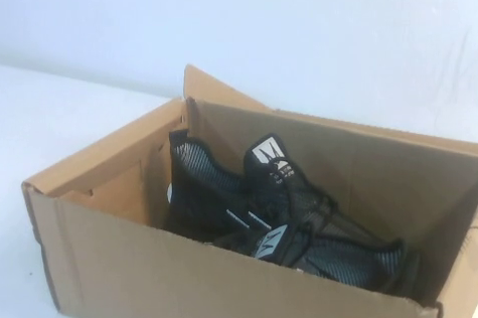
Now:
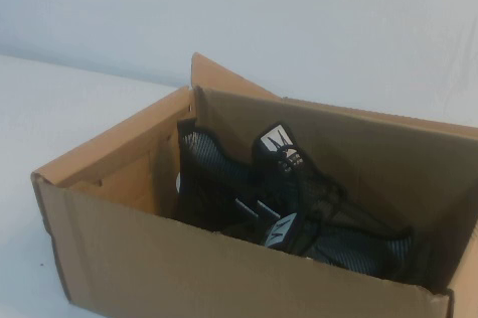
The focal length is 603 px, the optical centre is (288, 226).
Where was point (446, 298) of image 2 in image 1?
[435, 311]
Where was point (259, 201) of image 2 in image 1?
[250, 213]
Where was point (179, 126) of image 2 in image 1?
[171, 137]
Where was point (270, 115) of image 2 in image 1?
[261, 126]
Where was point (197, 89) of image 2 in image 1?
[190, 100]
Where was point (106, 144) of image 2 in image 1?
[97, 154]
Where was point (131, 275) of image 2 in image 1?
[121, 285]
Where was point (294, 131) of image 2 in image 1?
[286, 143]
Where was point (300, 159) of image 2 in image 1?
[291, 171]
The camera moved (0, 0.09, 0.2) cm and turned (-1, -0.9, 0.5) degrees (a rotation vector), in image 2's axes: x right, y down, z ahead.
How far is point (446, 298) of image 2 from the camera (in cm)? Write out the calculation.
Same point in image 1: (435, 311)
Lens distortion: small
With the camera's turn undone = (435, 311) rotated by (1, 0.9, -0.5) degrees = (445, 299)
Shift in x = 445 − 446 = -1 px, too small to triangulate
Estimated depth ≈ 33.8 cm
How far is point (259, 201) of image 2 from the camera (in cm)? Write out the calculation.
Same point in image 1: (250, 213)
Lens distortion: small
With the camera's turn undone = (250, 213) rotated by (1, 0.9, -0.5) degrees = (259, 203)
Shift in y = 203 − 201 = 2 px, too small to triangulate
Estimated depth ≈ 52.8 cm
